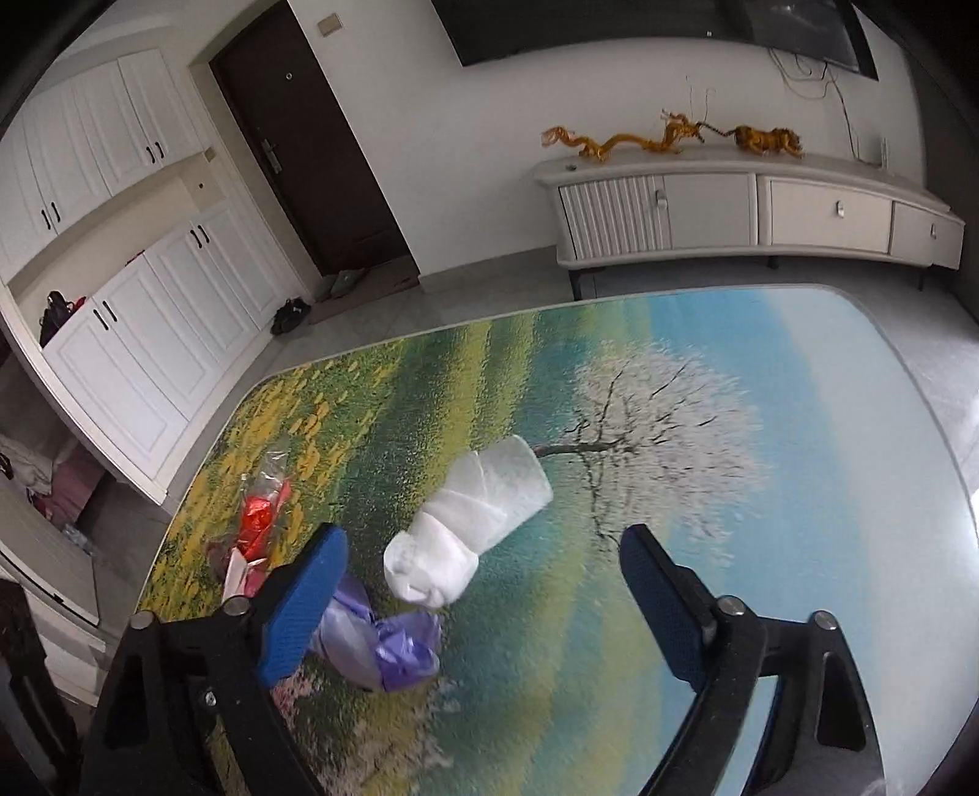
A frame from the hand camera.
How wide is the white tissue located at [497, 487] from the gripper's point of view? about 3.0 centimetres
